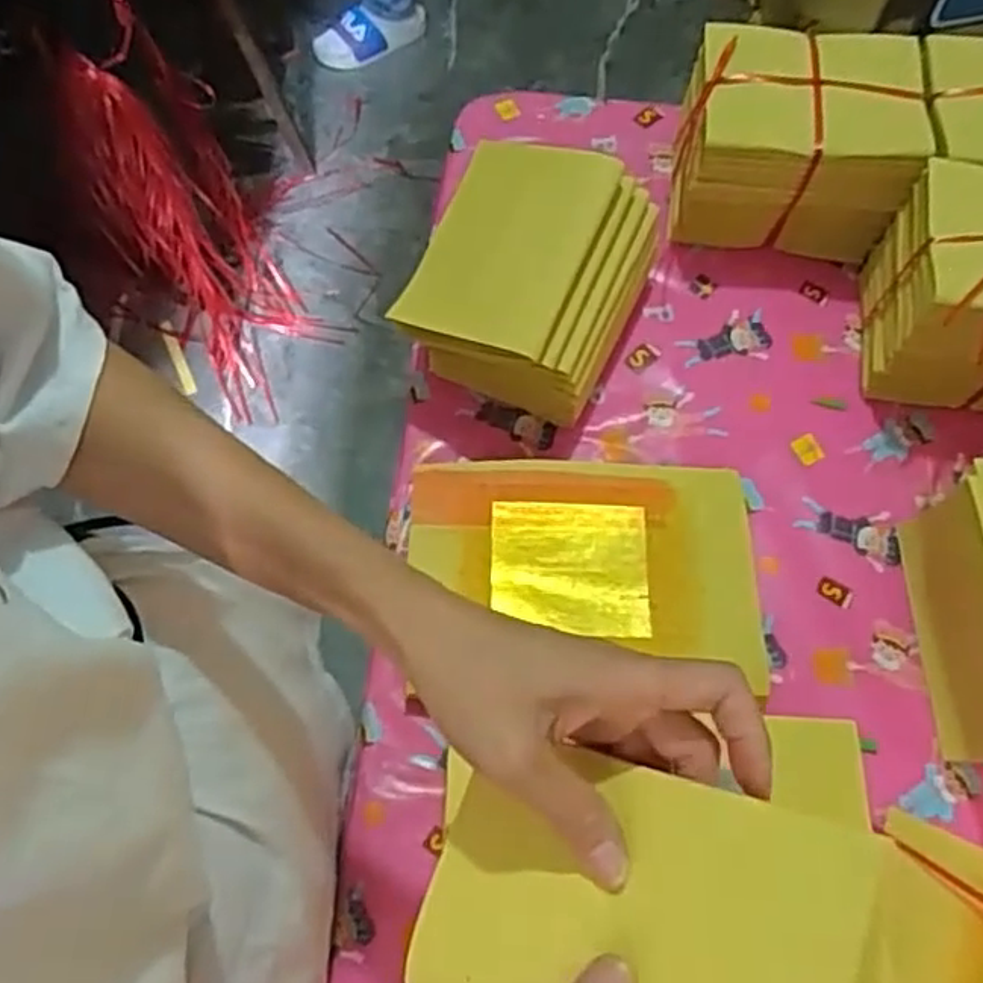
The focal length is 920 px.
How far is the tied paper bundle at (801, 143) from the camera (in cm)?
72.4
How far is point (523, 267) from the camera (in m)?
0.602
